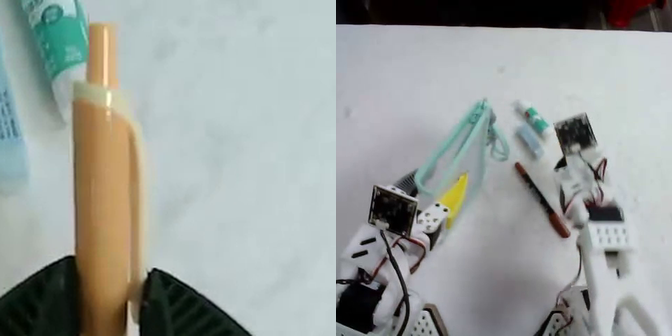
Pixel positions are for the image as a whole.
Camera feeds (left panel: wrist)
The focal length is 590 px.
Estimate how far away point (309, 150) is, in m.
0.259
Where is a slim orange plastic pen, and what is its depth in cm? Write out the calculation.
Pixel: (102, 192)
Endpoints: (77, 271), (145, 270)
Span in the image = √((145 − 77)² + (271 − 270)²) = 68 px
True span ≈ 1.7 cm
Distance from the camera = focal length × true span / span in the image = 590 × 1.7 / 68 = 14.8 cm
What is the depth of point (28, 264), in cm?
21.3
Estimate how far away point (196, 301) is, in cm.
12.6
